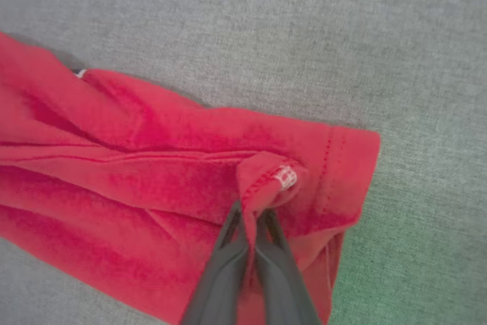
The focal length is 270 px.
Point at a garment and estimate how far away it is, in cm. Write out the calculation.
Location: (81, 160)
Edge pixels: (84, 281), (138, 79)
Size in pixels = √((138 - 84)² + (281 - 79)²) = 209 px
Actual size ≈ 10.2 cm
Distance = focal length × actual size / size in pixels = 270 × 10.2 / 209 = 13.2 cm
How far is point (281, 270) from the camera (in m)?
0.069
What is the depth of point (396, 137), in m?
0.118
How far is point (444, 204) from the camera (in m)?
0.113
